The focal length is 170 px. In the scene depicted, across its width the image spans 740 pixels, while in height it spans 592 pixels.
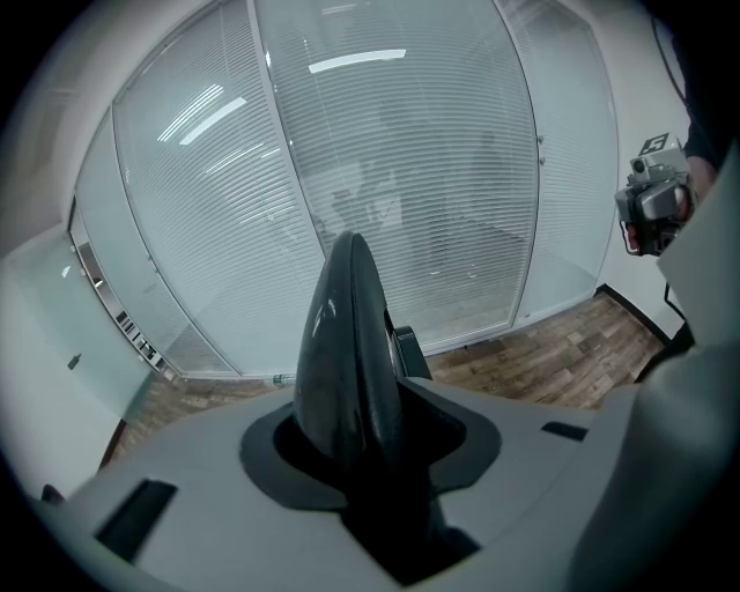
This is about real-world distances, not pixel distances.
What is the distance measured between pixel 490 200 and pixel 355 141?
0.62 m

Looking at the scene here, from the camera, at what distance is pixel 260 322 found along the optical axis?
0.94 meters

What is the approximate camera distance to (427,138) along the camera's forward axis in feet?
1.69

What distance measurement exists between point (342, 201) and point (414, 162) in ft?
1.05

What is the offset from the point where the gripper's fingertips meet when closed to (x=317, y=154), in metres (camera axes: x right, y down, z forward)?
(-0.206, -0.584, 0.428)

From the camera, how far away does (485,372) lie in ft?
3.04

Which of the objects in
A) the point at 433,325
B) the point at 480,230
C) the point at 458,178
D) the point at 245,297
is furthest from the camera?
the point at 433,325

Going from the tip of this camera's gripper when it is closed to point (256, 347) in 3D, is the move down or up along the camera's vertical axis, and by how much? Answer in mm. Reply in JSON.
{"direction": "down", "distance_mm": 308}

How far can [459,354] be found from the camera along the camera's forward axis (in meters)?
1.07

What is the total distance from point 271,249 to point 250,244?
109 mm

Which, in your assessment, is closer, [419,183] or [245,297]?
[419,183]

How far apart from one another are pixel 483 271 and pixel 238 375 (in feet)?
6.51

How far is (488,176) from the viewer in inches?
22.90

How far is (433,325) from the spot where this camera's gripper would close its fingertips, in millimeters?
989

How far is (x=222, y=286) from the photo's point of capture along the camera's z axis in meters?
0.80

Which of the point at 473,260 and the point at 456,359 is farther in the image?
the point at 456,359

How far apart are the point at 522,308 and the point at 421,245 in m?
0.88

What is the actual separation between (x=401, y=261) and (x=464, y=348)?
78.4 cm

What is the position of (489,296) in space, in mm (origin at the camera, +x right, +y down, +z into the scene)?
(702, 8, 910)

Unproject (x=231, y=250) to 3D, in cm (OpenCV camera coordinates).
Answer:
(-66.8, -21.8, 70.3)

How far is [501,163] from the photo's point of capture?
21.52 inches

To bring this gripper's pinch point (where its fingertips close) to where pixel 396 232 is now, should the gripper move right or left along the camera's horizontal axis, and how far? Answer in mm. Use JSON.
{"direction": "right", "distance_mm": 103}

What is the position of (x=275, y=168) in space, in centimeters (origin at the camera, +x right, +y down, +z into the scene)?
(-36.4, -49.3, 54.0)

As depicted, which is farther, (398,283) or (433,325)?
(433,325)

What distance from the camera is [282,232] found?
68.2cm

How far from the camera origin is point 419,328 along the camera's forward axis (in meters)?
1.03

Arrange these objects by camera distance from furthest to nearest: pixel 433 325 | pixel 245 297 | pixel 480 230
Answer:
pixel 433 325 → pixel 245 297 → pixel 480 230
